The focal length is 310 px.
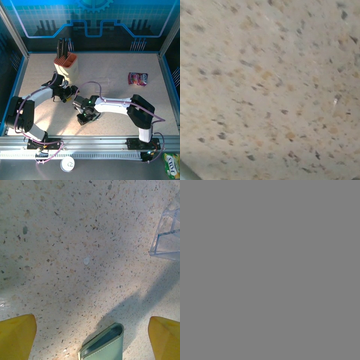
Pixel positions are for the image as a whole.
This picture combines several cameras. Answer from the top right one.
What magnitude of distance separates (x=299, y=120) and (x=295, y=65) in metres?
0.023

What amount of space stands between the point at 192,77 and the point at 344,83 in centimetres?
6.8

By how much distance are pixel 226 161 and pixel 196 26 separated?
0.211 ft

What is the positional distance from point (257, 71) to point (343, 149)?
1.82 inches

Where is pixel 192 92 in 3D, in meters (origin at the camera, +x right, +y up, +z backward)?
(-0.035, -0.001, -0.144)

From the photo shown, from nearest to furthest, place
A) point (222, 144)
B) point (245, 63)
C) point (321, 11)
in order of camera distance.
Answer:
point (321, 11), point (245, 63), point (222, 144)

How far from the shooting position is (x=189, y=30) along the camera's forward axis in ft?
0.431

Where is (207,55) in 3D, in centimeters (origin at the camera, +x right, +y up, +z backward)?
(-2.6, 1.4, -13.2)

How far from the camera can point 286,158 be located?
134mm

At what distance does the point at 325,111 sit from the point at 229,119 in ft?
0.148

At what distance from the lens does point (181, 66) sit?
5.54 inches

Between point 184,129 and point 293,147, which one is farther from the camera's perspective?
point 184,129

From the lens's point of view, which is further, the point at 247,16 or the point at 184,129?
the point at 184,129

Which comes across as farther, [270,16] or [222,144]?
[222,144]

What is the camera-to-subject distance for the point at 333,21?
10.3cm

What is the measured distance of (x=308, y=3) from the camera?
105 millimetres

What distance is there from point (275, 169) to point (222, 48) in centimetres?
5.8

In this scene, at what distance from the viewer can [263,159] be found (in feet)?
0.458

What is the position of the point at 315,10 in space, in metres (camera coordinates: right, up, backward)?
(0.016, 0.028, -0.105)

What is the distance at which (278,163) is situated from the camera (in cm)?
13.7

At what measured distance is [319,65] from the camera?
0.366ft

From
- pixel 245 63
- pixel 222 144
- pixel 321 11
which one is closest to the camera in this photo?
pixel 321 11

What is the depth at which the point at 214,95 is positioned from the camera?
0.138 m
